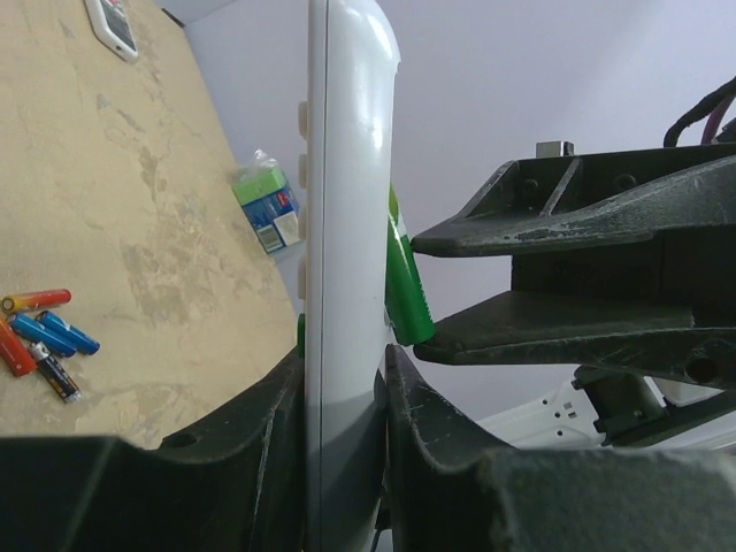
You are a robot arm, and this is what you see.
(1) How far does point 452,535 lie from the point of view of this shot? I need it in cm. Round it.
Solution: Close to 4 centimetres.
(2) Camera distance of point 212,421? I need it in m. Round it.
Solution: About 0.08 metres from the camera.
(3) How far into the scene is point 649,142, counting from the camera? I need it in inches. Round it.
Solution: It's roughly 29 inches from the lens.
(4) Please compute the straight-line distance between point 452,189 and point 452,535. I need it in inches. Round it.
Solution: About 30 inches, straight-line.
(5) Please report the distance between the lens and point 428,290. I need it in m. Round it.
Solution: Depth: 0.79 metres.
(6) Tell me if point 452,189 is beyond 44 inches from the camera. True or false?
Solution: False.
